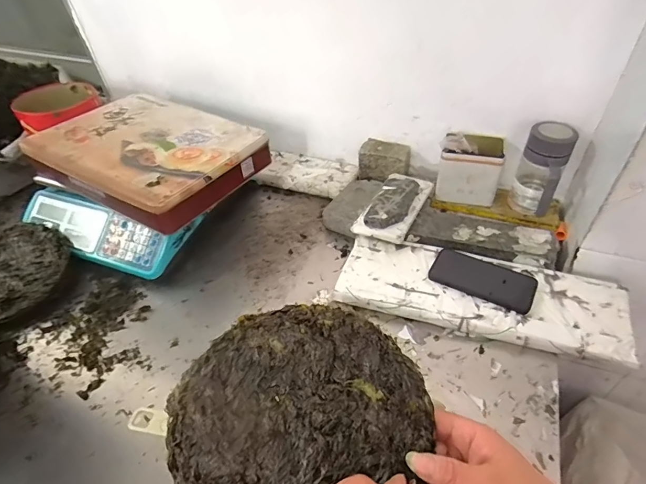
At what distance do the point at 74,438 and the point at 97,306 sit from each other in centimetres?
23.1

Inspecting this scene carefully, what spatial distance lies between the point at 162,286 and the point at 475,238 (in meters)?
0.574

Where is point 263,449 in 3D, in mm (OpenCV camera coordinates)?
(-44, 157, 285)

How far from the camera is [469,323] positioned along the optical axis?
1.879 ft

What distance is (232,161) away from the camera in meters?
0.714

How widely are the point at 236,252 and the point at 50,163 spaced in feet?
1.180

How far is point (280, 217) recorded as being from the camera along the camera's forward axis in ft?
2.783

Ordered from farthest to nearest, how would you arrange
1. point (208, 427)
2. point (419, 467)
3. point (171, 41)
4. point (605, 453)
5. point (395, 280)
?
1. point (171, 41)
2. point (605, 453)
3. point (395, 280)
4. point (208, 427)
5. point (419, 467)

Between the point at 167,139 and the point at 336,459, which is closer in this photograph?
the point at 336,459

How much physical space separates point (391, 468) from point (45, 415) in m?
0.512

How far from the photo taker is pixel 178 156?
73.2 cm

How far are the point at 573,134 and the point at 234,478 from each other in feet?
2.410

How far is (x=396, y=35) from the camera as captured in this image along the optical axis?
72.0 cm

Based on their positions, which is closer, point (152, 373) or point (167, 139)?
point (152, 373)

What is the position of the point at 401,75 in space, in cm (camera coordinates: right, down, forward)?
(15.7, -32.5, 76.1)

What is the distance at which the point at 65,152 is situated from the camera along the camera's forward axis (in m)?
0.728

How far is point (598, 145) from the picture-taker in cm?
66.3

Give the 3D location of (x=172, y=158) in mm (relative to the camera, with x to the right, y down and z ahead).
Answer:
(-267, -148, 724)

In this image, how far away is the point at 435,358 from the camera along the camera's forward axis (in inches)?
22.06

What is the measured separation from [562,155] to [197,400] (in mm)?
698

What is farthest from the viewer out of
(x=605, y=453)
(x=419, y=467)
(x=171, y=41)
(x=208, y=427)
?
(x=171, y=41)

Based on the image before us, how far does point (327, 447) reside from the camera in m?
0.283

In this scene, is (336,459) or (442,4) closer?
(336,459)
